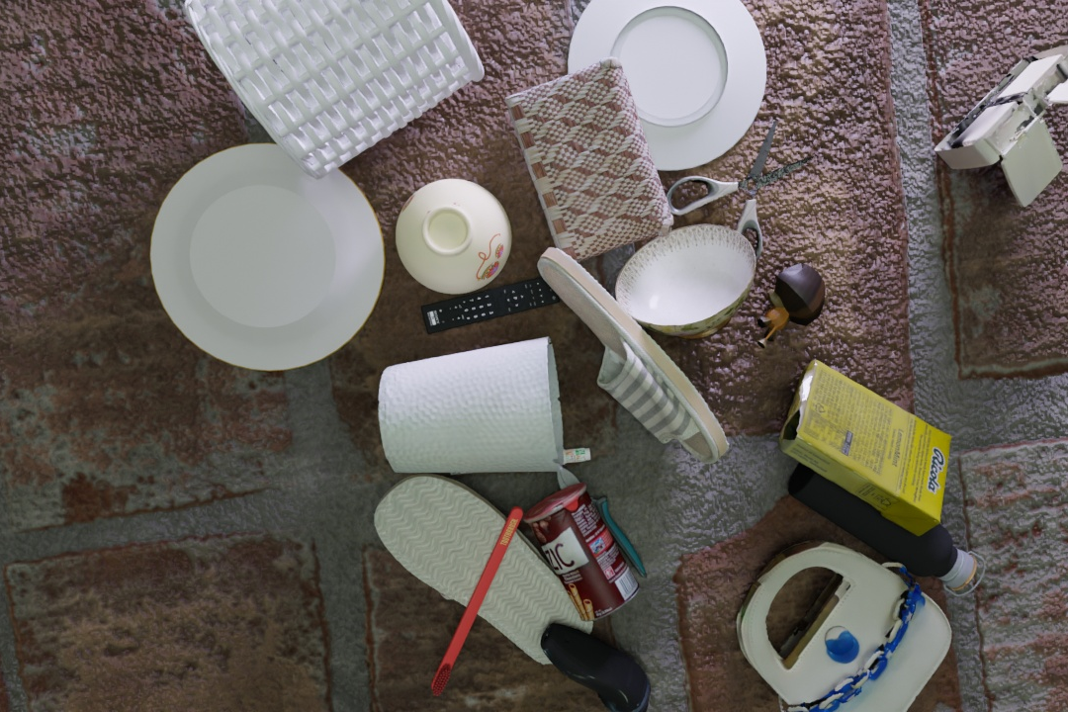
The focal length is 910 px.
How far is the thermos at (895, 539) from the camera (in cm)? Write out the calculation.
Edges: (787, 484), (982, 575)
True size across the view ~ 22.9 cm
Size in pixels = sqrt((982 - 787)**2 + (575 - 484)**2) = 215 px
Distance = focal length * true size / size in pixels = 910 * 22.9 / 215 = 96.9 cm
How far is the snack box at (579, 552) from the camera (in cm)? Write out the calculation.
Edges: (549, 495), (617, 609)
True size across the view ~ 13.4 cm
Size in pixels = sqrt((617 - 549)**2 + (609 - 495)**2) = 133 px
Distance = focal length * true size / size in pixels = 910 * 13.4 / 133 = 91.7 cm
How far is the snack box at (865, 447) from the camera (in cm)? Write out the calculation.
Edges: (790, 406), (943, 494)
True size across the view ~ 18.3 cm
Size in pixels = sqrt((943 - 790)**2 + (494 - 406)**2) = 177 px
Distance = focal length * true size / size in pixels = 910 * 18.3 / 177 = 94.1 cm
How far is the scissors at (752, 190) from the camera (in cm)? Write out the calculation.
Edges: (810, 158), (756, 259)
True size across the view ~ 12.1 cm
Size in pixels = sqrt((810 - 756)**2 + (259 - 158)**2) = 115 px
Distance = focal length * true size / size in pixels = 910 * 12.1 / 115 = 95.7 cm
